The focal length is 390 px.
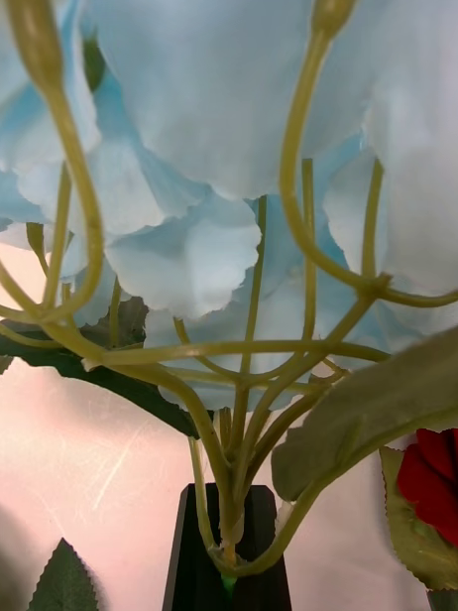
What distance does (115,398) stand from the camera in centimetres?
17.0

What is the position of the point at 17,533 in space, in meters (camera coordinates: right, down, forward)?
(-0.094, 0.101, 0.171)

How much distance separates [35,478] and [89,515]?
29mm

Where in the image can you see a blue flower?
(222,133)

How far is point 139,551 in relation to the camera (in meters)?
0.17

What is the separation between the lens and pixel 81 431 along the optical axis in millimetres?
170

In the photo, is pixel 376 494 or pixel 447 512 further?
pixel 376 494

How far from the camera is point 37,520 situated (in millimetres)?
171

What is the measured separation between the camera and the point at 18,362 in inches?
6.57

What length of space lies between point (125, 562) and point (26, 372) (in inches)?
3.81

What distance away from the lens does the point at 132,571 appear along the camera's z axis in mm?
175

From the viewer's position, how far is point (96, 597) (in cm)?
17.5

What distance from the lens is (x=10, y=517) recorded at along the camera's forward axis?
0.17 metres

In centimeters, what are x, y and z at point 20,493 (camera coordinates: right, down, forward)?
(-9.2, 8.3, 17.0)

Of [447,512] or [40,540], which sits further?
[40,540]

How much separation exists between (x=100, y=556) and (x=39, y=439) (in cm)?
6.0

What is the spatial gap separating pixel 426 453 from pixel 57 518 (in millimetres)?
162
